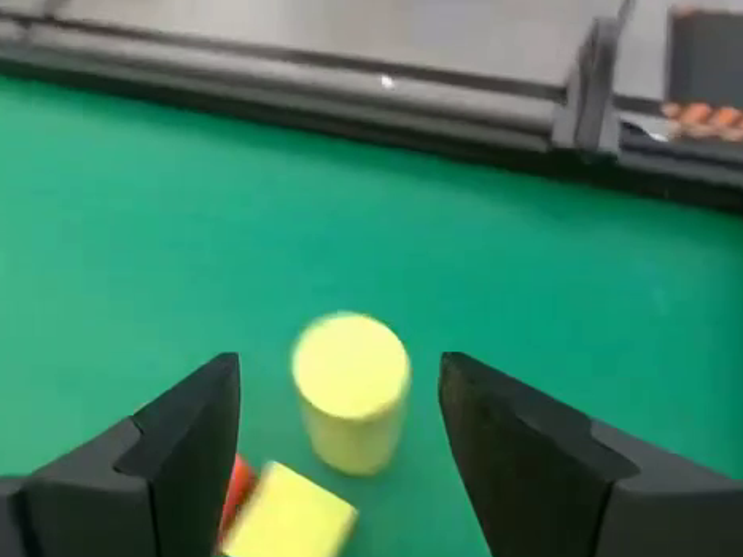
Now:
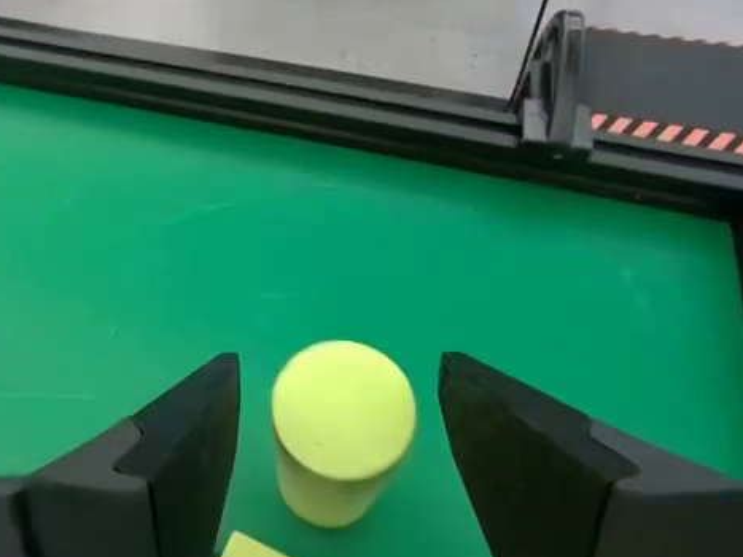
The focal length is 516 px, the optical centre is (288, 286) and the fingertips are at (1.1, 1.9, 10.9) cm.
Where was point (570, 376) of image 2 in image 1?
[580, 363]
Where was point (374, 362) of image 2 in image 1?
[379, 334]
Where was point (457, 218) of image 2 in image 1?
[487, 218]
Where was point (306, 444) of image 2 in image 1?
[324, 400]
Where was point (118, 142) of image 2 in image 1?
[194, 148]
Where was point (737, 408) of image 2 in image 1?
[741, 399]
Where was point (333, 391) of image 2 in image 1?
[344, 354]
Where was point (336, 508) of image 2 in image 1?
[358, 456]
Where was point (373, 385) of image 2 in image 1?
[377, 353]
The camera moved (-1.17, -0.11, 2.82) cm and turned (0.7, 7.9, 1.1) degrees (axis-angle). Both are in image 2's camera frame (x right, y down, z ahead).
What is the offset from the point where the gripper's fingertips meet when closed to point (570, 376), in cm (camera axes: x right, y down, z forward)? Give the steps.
Match in image 1: (580, 363)
Lens distortion: small
With the camera's turn undone = (580, 363) rotated by (-0.7, -7.9, -1.1) degrees = (494, 360)
Shift in x = 494 − 570 = -76 px
Pixels from centre = 494 − 288 = 206 px
Depth = (focal length × move right − pixels from centre × move ahead) ÷ shift = (516 × (-1.17) − 206 × 2.82) ÷ (-76) = (-603.72 − 580.92) ÷ (-76) = -1184.64 ÷ (-76) = 15.6 cm
Right of the camera = (x − centre x) × depth ÷ focal length = (570 − 288) × 15.6 ÷ 516 = 8.5 cm
Down from the camera = (y − centre y) × depth ÷ focal length = (376 − 286) × 15.6 ÷ 516 = 2.7 cm
Offset = (right, down, depth) − fingertips = (8.5, 2.7, 15.6) − (1.1, 1.9, 10.9) = (7.4, 0.8, 4.7) cm
If I closed now, would that point be between the fingertips? no
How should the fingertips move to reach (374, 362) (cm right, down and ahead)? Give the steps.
Match in image 1: (379, 334)
Lens distortion: small
With the camera's turn undone = (379, 334) rotated by (-0.7, -7.9, -1.1) degrees = (308, 339)
Shift in x = 308 − 374 = -66 px
Pixels from centre = 308 − 288 = 20 px
Depth = (focal length × move right − pixels from centre × move ahead) ÷ shift = (516 × (-1.17) − 20 × 2.82) ÷ (-66) = (-603.72 − 56.4) ÷ (-66) = -660.12 ÷ (-66) = 10.0 cm
Right of the camera = (x − centre x) × depth ÷ focal length = (374 − 288) × 10.0 ÷ 516 = 1.7 cm
Down from the camera = (y − centre y) × depth ÷ focal length = (362 − 286) × 10.0 ÷ 516 = 1.5 cm
Offset = (right, down, depth) − fingertips = (1.7, 1.5, 10.0) − (1.1, 1.9, 10.9) = (0.6, -0.4, -0.9) cm
If I closed now, would that point be between the fingertips? yes
